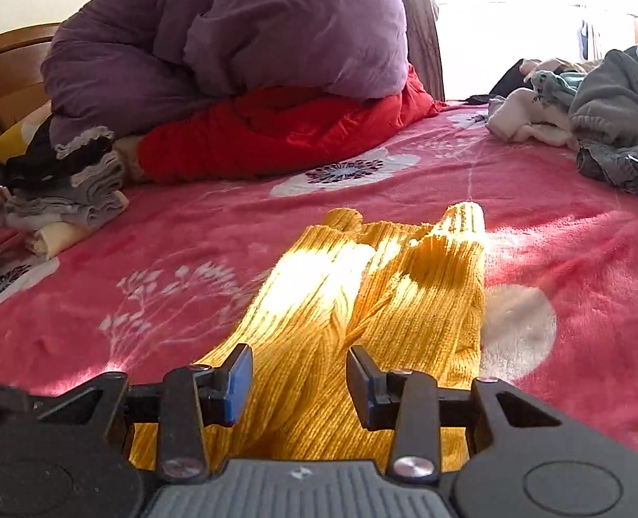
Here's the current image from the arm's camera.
Camera distance of the purple duvet located at (240,15)? Roughly is fine.
56 cm
Which has more distance from the camera: point (477,7) or the red quilt located at (293,131)?
point (477,7)
Range to point (104,392)? Roughly is fine.
8 cm
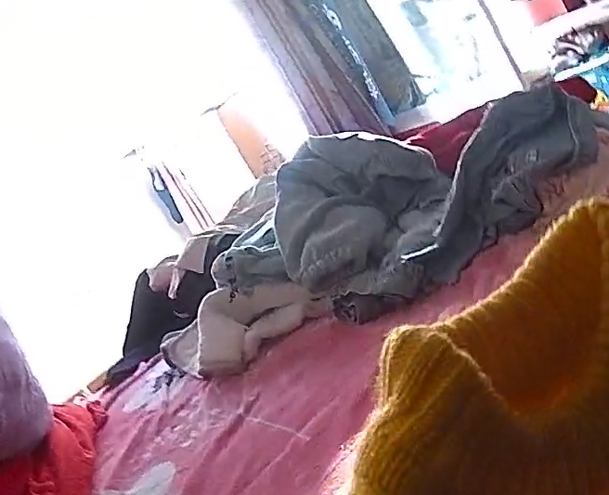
Camera distance of point (606,277)? Roughly is fine.
19 cm
Which has more distance from the camera: point (89,101) or the yellow sweater located at (568,429)?
point (89,101)
Range to point (82,104)? Roughly is fine.
363 cm
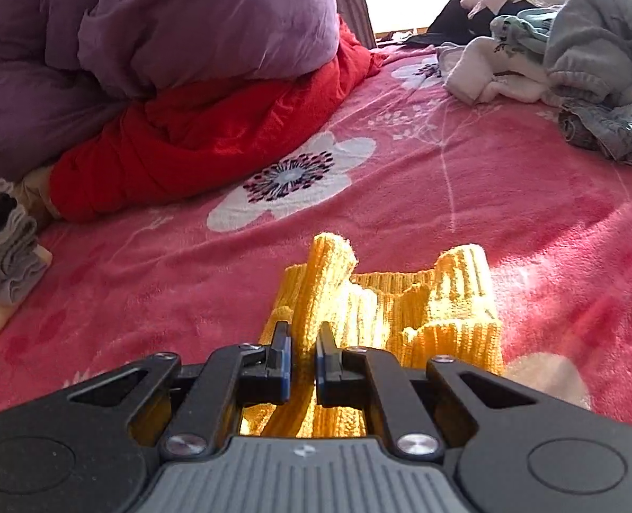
Camera distance of the blanket located at (466,177)? Roughly is fine.
39 cm
Which has more distance from the camera: the red quilt located at (212,140) or the yellow sweater located at (445,309)?
the red quilt
Range to point (261,215)? Roughly is fine.
44 cm
